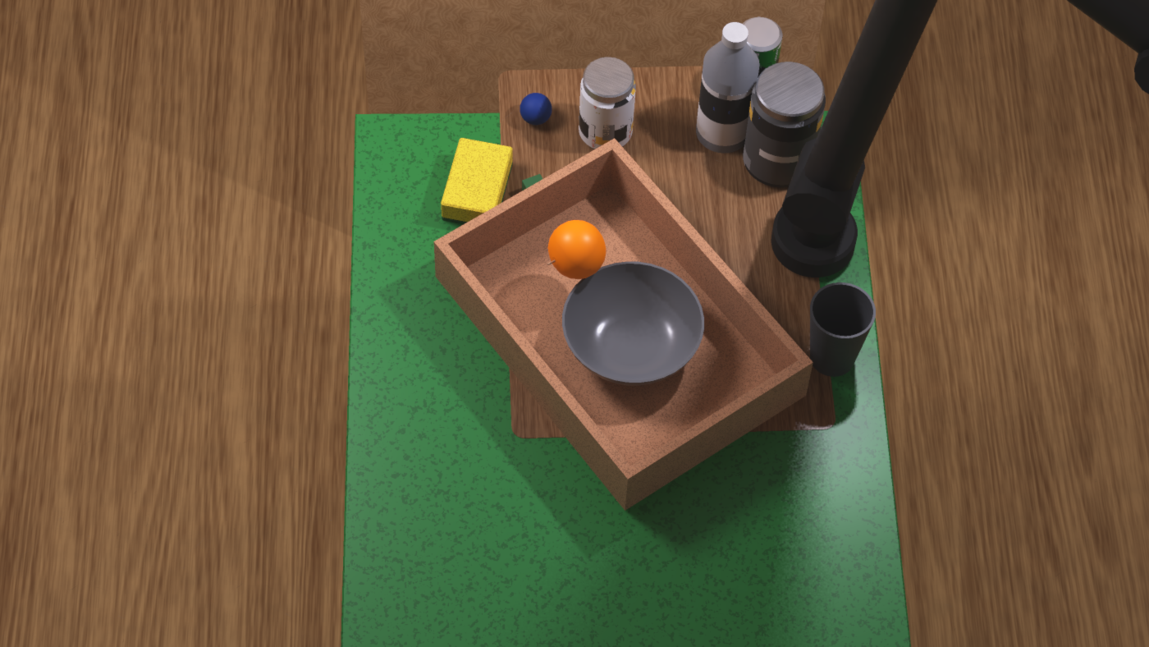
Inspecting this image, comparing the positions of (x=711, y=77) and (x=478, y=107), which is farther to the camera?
(x=478, y=107)

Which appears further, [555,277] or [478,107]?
[478,107]

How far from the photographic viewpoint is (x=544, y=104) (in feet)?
9.629

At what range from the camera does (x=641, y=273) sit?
2.803 metres

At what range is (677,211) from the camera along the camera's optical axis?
2809 millimetres

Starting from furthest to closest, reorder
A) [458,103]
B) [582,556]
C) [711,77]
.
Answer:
[458,103], [711,77], [582,556]

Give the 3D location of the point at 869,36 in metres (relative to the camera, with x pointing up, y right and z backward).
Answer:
(0.300, 0.308, -2.501)

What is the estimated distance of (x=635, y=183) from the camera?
2.846 metres

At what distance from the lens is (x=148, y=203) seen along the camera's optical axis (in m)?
3.837

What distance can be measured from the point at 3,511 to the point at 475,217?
43.96 inches

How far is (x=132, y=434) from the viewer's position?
361.5 centimetres

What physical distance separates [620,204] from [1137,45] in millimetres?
732

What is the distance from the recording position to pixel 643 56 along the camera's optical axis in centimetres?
339.4

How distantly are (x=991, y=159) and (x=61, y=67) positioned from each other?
1.543 metres

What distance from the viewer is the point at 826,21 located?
406.5 centimetres

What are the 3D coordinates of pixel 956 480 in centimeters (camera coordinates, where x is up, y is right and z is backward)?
(-23.7, 57.5, -360.6)

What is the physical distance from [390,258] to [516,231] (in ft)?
0.506
